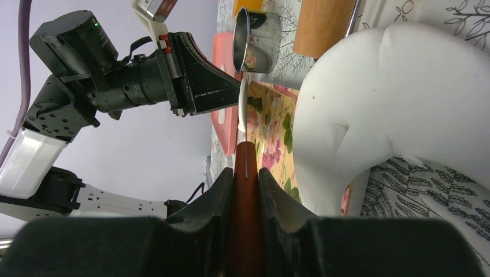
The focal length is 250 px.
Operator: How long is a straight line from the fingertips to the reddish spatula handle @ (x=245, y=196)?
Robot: 1.3 inches
